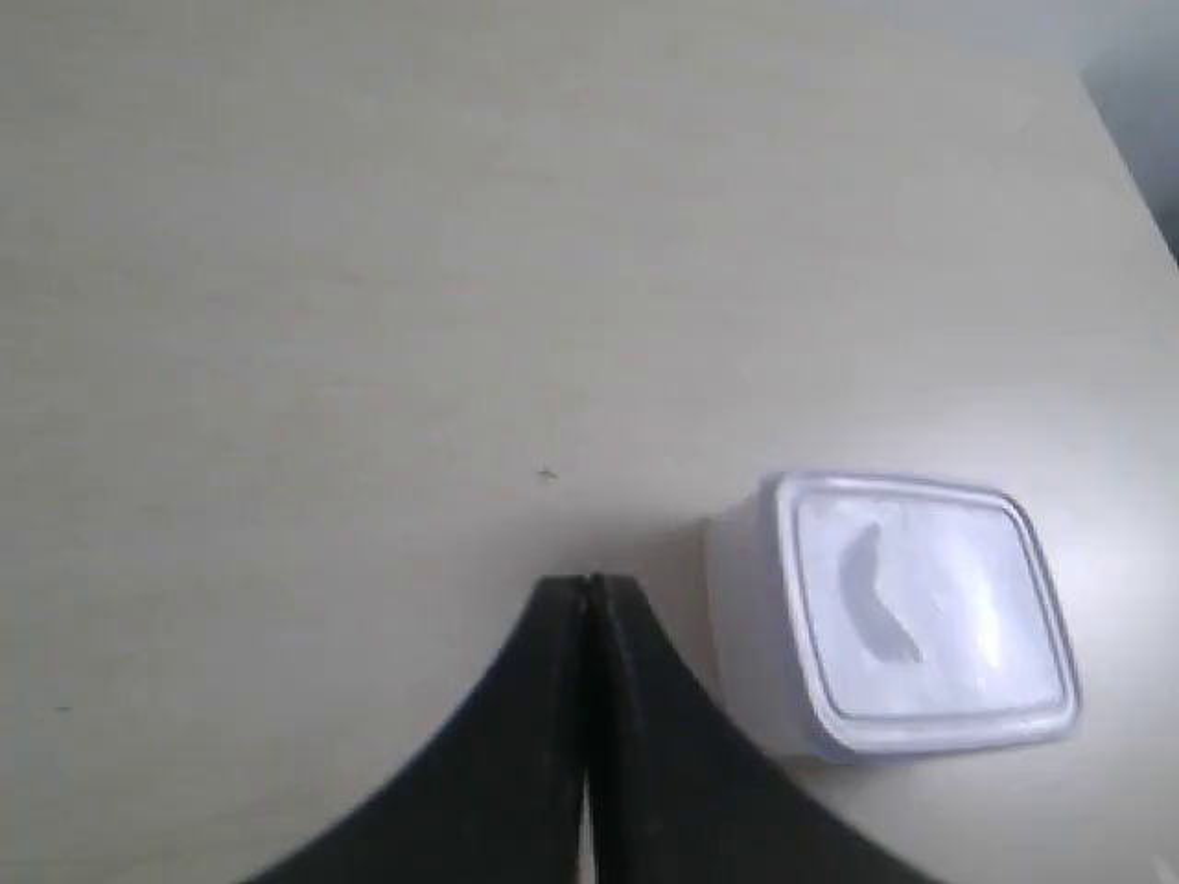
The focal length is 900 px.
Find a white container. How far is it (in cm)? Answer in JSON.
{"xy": [912, 610], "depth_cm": 41.4}
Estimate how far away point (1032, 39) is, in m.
0.857
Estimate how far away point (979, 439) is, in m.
0.610
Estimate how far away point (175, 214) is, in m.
0.405
